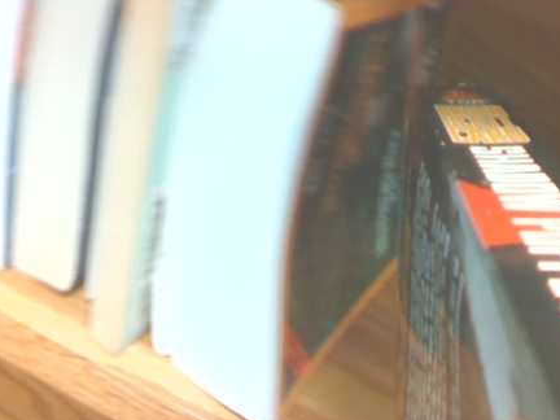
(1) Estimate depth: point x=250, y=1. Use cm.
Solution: 22.5 centimeters.
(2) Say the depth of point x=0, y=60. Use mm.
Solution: 250 millimeters.
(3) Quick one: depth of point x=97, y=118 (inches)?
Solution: 9.8 inches.
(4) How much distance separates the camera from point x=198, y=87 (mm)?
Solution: 239 millimeters.
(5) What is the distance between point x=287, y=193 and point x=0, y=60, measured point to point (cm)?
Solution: 10.0 centimeters.
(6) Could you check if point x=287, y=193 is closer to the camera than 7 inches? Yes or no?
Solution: No.
